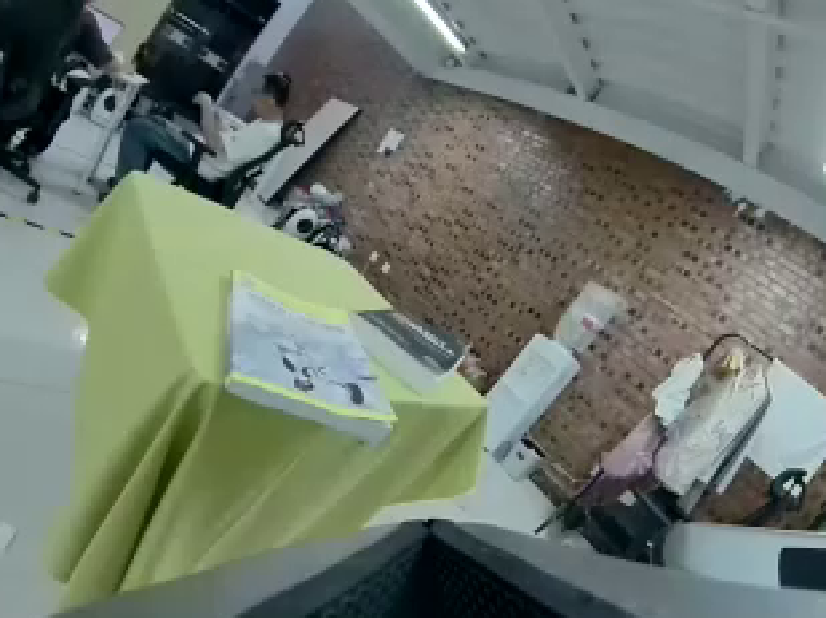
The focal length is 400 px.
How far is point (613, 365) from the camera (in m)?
2.578
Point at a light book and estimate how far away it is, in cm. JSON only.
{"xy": [308, 359], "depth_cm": 46.2}
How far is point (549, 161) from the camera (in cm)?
324.8
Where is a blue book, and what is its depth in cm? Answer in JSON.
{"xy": [413, 343], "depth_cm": 71.5}
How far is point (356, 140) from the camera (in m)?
4.816
